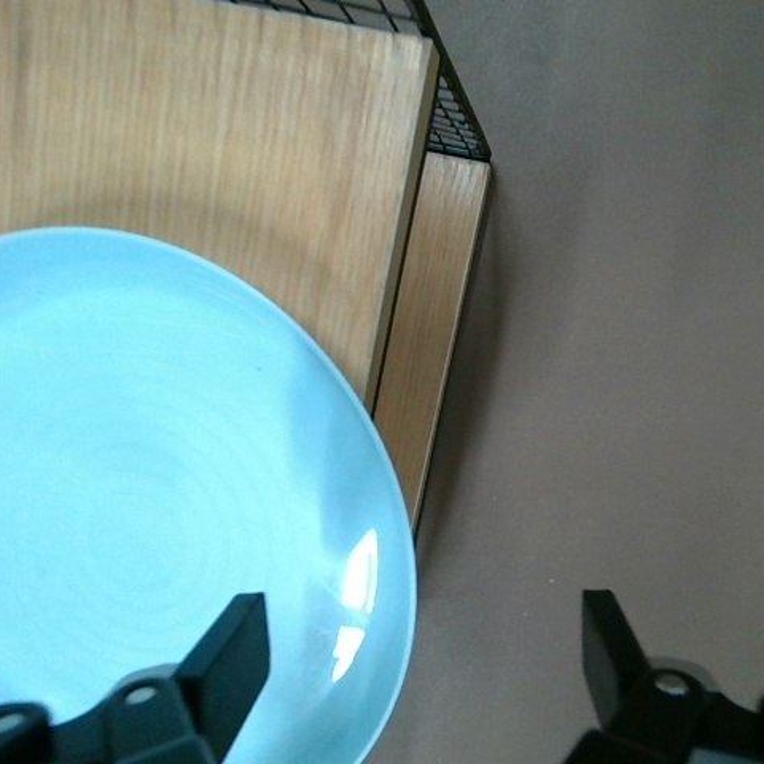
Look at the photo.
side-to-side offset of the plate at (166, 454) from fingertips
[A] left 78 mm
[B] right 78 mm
A

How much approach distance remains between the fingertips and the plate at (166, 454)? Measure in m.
0.024 m.

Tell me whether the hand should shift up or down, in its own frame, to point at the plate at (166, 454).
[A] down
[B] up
B

